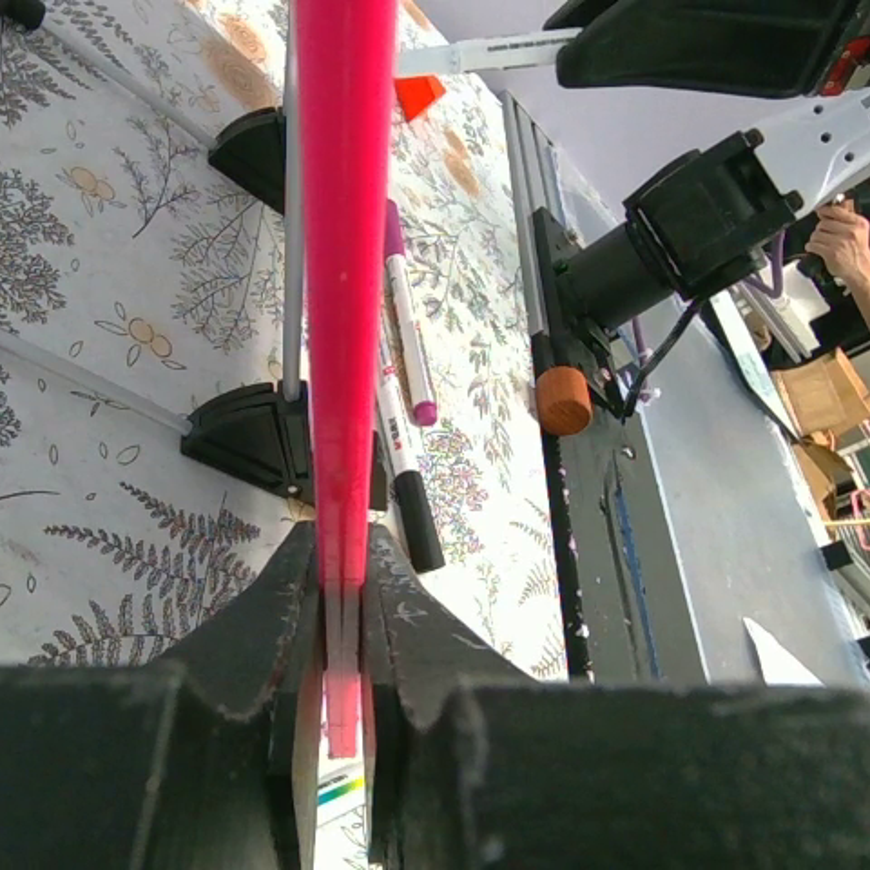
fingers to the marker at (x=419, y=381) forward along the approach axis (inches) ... 6.7
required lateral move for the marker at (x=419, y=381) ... right
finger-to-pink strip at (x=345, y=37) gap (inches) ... 4.2
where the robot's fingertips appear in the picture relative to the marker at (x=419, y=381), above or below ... below
